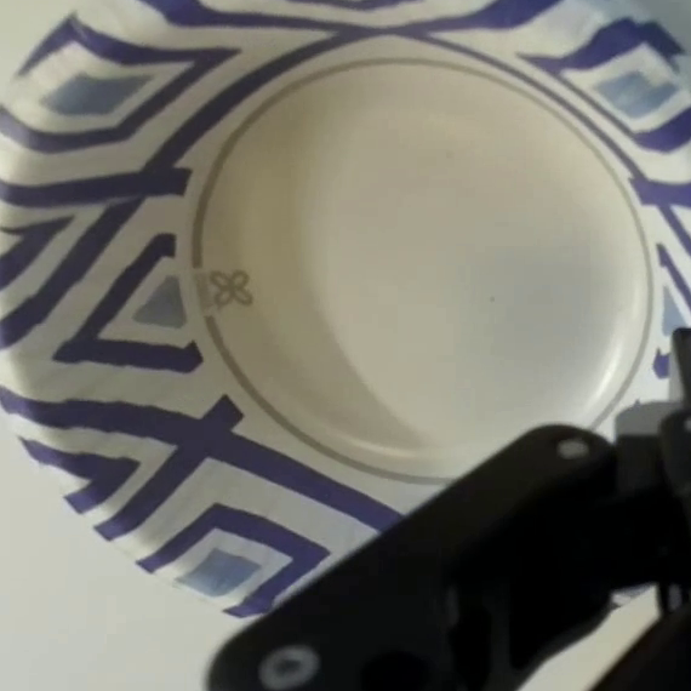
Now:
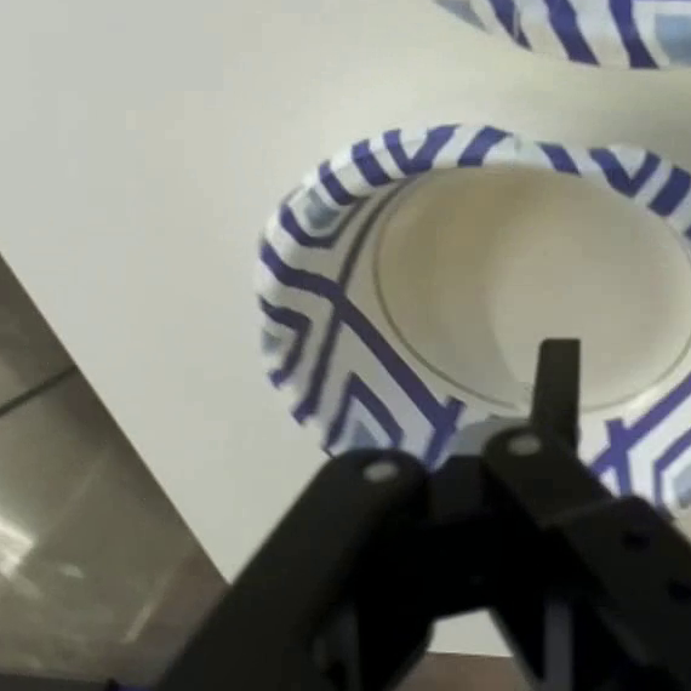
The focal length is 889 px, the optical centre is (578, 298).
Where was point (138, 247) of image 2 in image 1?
out of view
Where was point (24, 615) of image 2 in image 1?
out of view
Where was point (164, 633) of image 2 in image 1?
out of view
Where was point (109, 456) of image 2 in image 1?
out of view
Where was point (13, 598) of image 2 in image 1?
out of view
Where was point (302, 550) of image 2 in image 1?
on the gripper
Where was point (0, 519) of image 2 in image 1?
out of view
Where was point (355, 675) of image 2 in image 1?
on the gripper
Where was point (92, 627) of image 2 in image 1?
out of view
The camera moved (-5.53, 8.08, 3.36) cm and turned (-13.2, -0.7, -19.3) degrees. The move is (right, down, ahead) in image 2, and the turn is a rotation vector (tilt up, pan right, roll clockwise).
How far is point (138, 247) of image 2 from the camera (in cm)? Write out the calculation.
In image 1: out of view, so can't triangulate
Estimated depth ≈ 30.5 cm
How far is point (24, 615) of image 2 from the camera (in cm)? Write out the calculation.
In image 1: out of view, so can't triangulate
Estimated depth ≈ 205.7 cm
